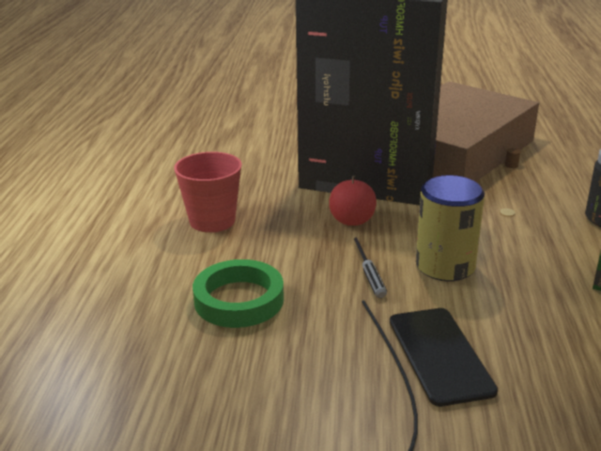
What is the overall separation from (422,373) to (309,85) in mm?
463

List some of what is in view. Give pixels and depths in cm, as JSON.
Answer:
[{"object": "screwdriver", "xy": [372, 273], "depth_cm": 90.7}, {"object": "phone", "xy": [442, 357], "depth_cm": 78.1}]

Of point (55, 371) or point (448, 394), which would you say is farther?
point (55, 371)

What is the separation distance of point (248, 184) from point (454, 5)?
120.7 cm

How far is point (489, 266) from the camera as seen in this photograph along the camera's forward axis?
944 millimetres

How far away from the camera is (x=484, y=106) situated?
4.035 feet

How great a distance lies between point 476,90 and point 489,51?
477mm

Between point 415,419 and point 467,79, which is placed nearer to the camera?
point 415,419

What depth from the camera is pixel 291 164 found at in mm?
1209

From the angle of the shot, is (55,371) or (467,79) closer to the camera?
(55,371)

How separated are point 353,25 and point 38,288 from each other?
51.8 centimetres

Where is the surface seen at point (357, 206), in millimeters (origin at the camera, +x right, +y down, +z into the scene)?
(75, -25, 1000)

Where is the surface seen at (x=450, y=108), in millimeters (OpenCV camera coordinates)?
(243, -189, 1224)

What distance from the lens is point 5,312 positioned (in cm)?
87.2

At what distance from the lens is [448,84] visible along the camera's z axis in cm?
132.7

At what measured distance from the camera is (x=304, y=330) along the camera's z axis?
0.837 meters

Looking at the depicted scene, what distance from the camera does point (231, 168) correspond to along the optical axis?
1.042m

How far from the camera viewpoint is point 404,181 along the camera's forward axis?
3.524 ft
